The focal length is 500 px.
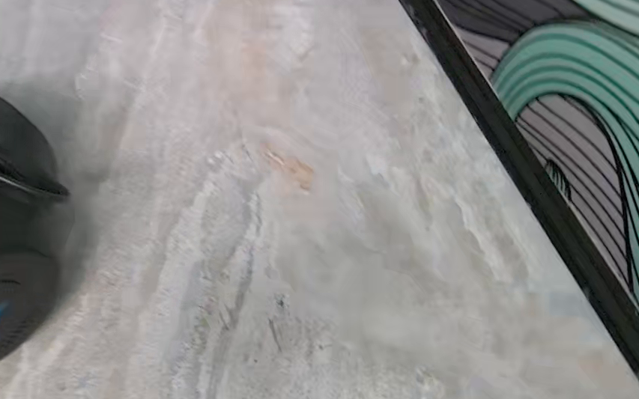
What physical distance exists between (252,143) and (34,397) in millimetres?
207

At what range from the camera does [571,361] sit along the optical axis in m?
0.321

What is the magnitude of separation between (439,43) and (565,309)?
0.782ft

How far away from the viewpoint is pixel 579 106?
1.387 feet

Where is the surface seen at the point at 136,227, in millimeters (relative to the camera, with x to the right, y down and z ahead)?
(-120, 17, 316)

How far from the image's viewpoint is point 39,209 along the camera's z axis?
242mm

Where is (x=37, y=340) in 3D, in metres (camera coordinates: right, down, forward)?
(-0.163, 0.077, 0.269)

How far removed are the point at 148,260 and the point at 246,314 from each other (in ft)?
0.227

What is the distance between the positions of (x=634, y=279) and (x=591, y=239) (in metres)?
0.039

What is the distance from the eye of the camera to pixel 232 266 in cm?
31.4

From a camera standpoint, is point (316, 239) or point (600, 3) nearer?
point (316, 239)

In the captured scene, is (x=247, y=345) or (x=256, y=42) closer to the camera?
(x=247, y=345)

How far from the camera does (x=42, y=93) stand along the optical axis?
35.8 cm

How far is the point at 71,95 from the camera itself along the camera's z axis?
1.184 ft

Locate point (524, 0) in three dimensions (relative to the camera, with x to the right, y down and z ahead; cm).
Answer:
(16.1, -15.2, 45.0)

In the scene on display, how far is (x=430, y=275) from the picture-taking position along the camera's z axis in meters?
0.334

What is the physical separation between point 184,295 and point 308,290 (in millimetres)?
76

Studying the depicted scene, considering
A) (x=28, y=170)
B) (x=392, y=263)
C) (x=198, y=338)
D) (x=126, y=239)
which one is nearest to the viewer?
(x=28, y=170)

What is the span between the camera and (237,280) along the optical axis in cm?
30.9

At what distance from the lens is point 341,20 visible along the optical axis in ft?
1.464

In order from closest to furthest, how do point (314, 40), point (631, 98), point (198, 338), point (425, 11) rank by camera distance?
point (198, 338) → point (631, 98) → point (314, 40) → point (425, 11)

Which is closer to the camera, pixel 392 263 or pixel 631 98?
pixel 392 263
